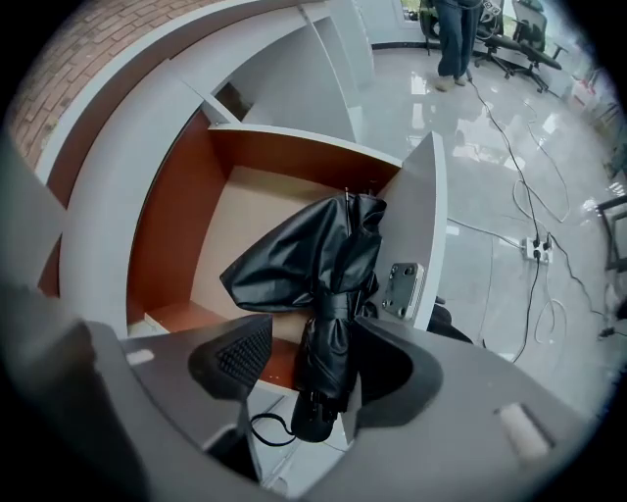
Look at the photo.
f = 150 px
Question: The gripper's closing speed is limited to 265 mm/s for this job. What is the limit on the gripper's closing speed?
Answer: 265 mm/s

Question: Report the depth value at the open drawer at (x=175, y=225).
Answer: 16.4 centimeters

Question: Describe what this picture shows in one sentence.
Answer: A gripper holds a folded black umbrella over an open drawer with reddish-brown inner sides, with a brick wall, a person's legs, office chairs and cables on a shiny floor around it.

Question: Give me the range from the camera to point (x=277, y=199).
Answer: 24.9 centimeters

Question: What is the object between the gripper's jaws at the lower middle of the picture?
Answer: It is a folded black umbrella.

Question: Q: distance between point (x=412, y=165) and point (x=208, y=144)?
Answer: 29.0 centimeters

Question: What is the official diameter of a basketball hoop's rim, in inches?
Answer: 18 inches

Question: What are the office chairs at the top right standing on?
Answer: A shiny, light-coloured floor.

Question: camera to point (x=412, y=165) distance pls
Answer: 14.6 centimeters

